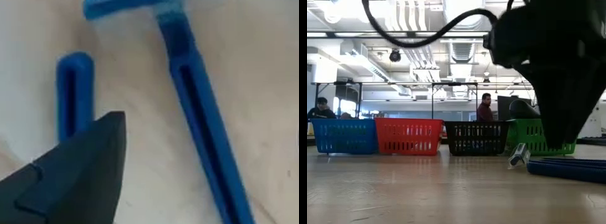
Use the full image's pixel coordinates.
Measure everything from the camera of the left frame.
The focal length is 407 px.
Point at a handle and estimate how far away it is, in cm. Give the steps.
Pixel: (74, 95)
Edges: (56, 97), (94, 97)
Span in the image = 94 - 56 = 38 px
Physical span ≈ 1.2 cm
Distance from the camera = focal length × physical span / span in the image = 407 × 1.2 / 38 = 12.9 cm
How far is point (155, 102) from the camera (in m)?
0.129
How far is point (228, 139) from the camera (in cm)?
13.4
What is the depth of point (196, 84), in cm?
12.7
